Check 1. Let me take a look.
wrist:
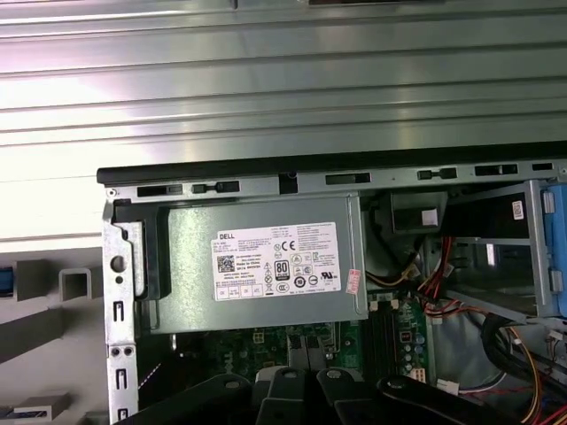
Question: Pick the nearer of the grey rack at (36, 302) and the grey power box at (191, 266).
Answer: grey power box

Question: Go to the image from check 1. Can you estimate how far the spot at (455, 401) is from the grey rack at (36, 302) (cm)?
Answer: 40.5

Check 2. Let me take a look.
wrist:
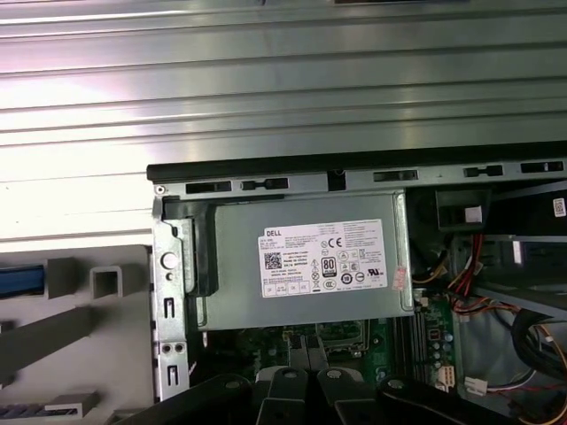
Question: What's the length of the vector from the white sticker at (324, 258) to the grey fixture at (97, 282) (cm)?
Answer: 23.3

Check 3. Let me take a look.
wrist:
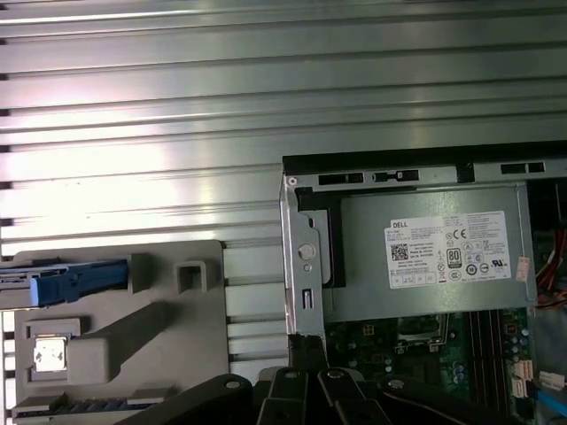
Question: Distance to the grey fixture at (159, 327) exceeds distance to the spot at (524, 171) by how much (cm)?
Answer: 13.5

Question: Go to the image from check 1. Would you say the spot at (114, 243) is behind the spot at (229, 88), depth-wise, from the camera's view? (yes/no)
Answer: no

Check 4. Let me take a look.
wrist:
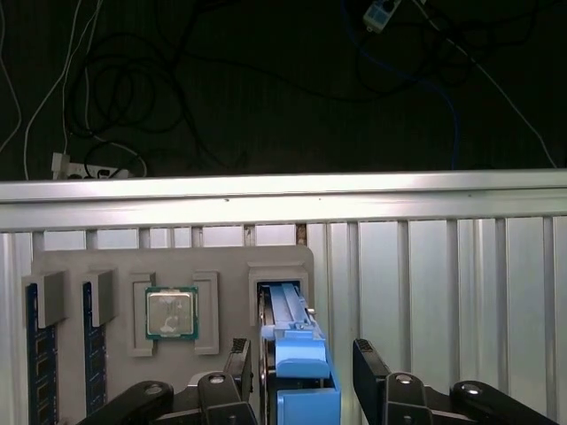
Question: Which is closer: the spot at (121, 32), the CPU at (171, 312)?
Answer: CPU at (171, 312)

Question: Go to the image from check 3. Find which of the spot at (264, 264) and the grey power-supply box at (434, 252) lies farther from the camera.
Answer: spot at (264, 264)

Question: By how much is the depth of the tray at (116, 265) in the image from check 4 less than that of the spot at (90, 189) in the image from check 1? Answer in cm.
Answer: 11.9

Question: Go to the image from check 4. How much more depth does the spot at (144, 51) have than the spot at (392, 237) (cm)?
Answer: 80.6

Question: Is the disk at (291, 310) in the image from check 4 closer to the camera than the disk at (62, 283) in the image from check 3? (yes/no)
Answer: yes

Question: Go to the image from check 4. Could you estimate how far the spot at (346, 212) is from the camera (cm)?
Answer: 27.2

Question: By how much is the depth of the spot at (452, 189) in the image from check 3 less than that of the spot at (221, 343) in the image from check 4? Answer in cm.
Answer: 3.9

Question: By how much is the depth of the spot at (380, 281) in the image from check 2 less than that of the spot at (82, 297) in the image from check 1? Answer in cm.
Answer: 14.6

